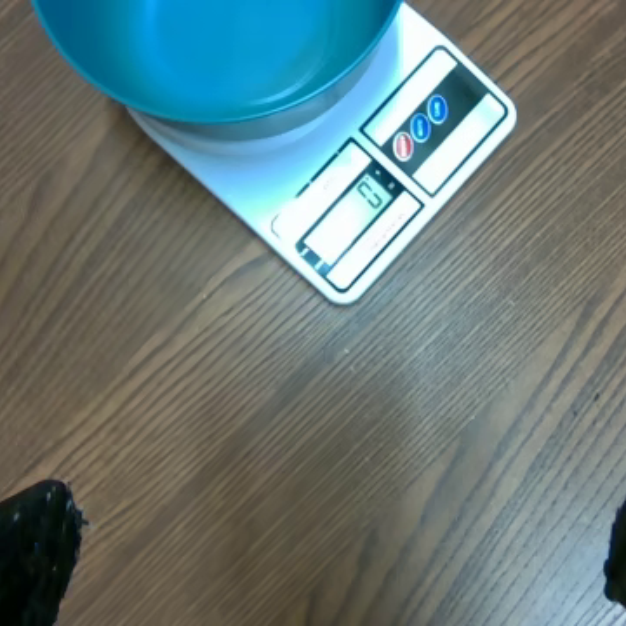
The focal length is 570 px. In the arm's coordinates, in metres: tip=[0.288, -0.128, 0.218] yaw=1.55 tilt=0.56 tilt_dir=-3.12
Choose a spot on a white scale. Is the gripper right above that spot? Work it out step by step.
White scale: pixel (338, 188)
Spot straight below the gripper: (360, 416)
Error right in the image ~ -0.014 m
Error up in the image ~ 0.125 m
Image right, in the arm's axes = (cos(yaw), sin(yaw)) = (cos(1.55), sin(1.55)) = (0.021, 1.000)
Image up, in the arm's axes = (-sin(yaw), cos(yaw)) = (-1.000, 0.021)
Move = error right * image right + error up * image up = -0.014 * (0.021, 1.000) + 0.125 * (-1.000, 0.021) = (-0.125, -0.011) m
Target = tip + move = (0.288, -0.128) + (-0.125, -0.011) = (0.163, -0.139) m
Length of the move = sqrt((-0.125)**2 + (-0.011)**2) = 0.125 m
Lined up (within 0.02 m)? 0.125 >= 0.02, so no
